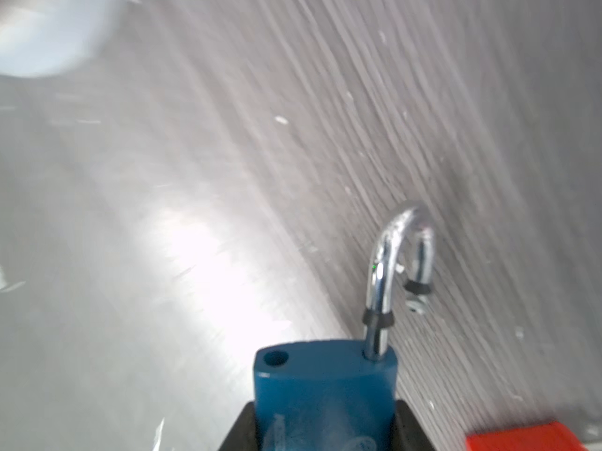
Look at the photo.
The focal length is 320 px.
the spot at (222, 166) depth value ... 0.134 meters
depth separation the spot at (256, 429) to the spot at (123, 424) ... 0.083 meters
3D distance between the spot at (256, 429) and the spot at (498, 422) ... 0.129 meters
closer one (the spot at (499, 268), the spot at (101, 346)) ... the spot at (499, 268)
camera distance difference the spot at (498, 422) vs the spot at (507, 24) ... 0.026 meters
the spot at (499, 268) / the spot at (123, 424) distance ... 0.190 meters
